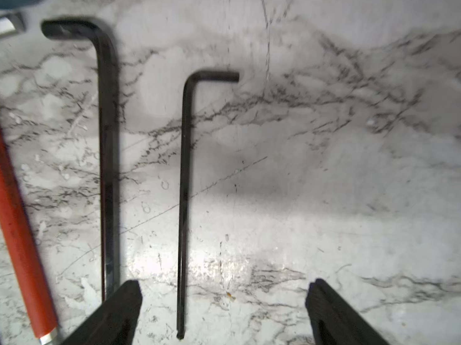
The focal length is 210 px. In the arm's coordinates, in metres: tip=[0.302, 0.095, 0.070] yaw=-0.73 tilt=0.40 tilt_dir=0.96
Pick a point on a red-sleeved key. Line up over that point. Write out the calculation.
Red-sleeved key: at (0, 204)
Going straight down, the gripper lands at: (231, 244)
Gap right in the picture ≈ -0.166 m
Gap up in the picture ≈ 0.026 m
Picture right, in the arm's axes = (cos(yaw), sin(yaw)) = (cos(-0.73), sin(-0.73)) = (0.745, -0.667)
Picture up, in the arm's axes = (-sin(yaw), cos(yaw)) = (0.667, 0.745)
Move = gap right × picture right + gap up × picture up = -0.166 × (0.745, -0.667) + 0.026 × (0.667, 0.745) = (-0.106, 0.130) m
New position = tip + move = (0.302, 0.095) + (-0.106, 0.130) = (0.196, 0.225) m
Length of the move = √((-0.106)² + 0.130²) = 0.168 m
Already lined up (within 0.02 m)? 0.168 ≥ 0.02, so no
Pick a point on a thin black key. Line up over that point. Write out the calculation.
Thin black key: at (184, 204)
Going straight down, the gripper lands at: (231, 244)
Gap right in the picture ≈ -0.034 m
Gap up in the picture ≈ 0.027 m
Picture right, in the arm's axes = (cos(yaw), sin(yaw)) = (cos(-0.73), sin(-0.73)) = (0.745, -0.667)
Picture up, in the arm's axes = (-sin(yaw), cos(yaw)) = (0.667, 0.745)
Move = gap right × picture right + gap up × picture up = -0.034 × (0.745, -0.667) + 0.027 × (0.667, 0.745) = (-0.007, 0.043) m
New position = tip + move = (0.302, 0.095) + (-0.007, 0.043) = (0.295, 0.138) m
Length of the move = √((-0.007)² + 0.043²) = 0.044 m
Already lined up (within 0.02 m)? 0.044 ≥ 0.02, so no
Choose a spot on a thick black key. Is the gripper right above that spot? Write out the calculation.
Thick black key: at (109, 156)
Going straight down, the gripper lands at: (231, 244)
Gap right in the picture ≈ -0.084 m
Gap up in the picture ≈ 0.059 m
Picture right, in the arm's axes = (cos(yaw), sin(yaw)) = (cos(-0.73), sin(-0.73)) = (0.745, -0.667)
Picture up, in the arm's axes = (-sin(yaw), cos(yaw)) = (0.667, 0.745)
Move = gap right × picture right + gap up × picture up = -0.084 × (0.745, -0.667) + 0.059 × (0.667, 0.745) = (-0.023, 0.100) m
New position = tip + move = (0.302, 0.095) + (-0.023, 0.100) = (0.279, 0.195) m
Length of the move = √((-0.023)² + 0.100²) = 0.103 m
Lined up (within 0.02 m)? 0.103 ≥ 0.02, so no
